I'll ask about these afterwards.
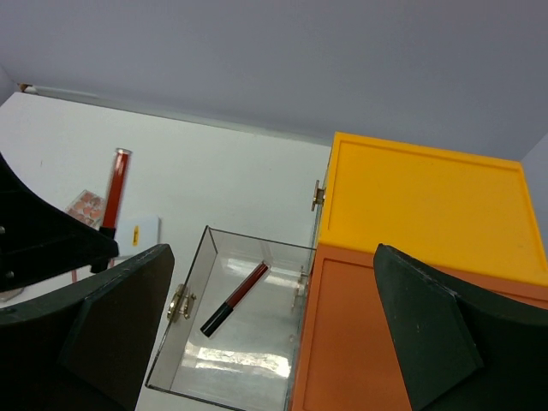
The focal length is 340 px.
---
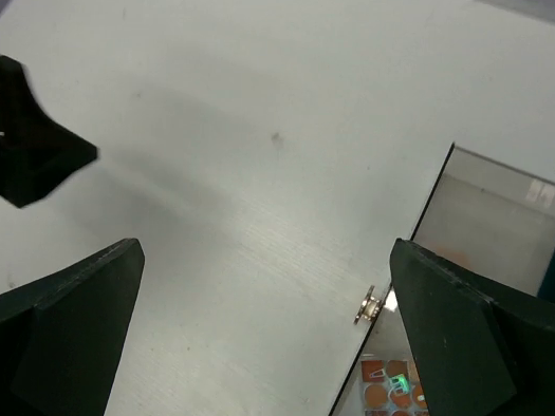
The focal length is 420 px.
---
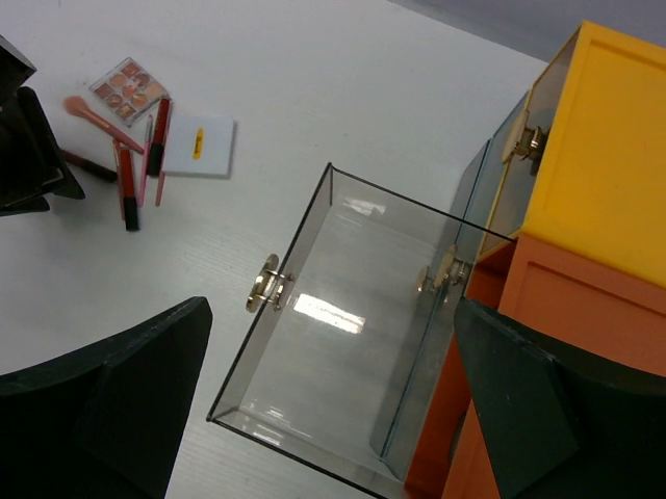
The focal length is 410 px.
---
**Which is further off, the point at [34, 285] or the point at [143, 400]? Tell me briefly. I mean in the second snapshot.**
The point at [143, 400].

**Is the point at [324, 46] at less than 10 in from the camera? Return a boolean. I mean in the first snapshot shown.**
False

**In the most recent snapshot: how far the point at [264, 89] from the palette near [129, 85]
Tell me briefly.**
6.5 in or so.

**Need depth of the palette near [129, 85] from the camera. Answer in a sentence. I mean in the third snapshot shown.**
The camera is 19.7 in from the palette near [129, 85].

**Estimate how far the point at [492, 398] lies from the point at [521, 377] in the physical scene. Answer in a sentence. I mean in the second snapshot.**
It comes to 0.5 in.

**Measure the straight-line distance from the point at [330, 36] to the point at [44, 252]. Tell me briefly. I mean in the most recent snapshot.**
About 17.1 in apart.

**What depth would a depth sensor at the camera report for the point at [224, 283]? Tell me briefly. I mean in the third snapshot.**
Maybe 17.6 in.

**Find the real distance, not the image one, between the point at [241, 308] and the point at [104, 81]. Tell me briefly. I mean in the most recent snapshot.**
13.1 in

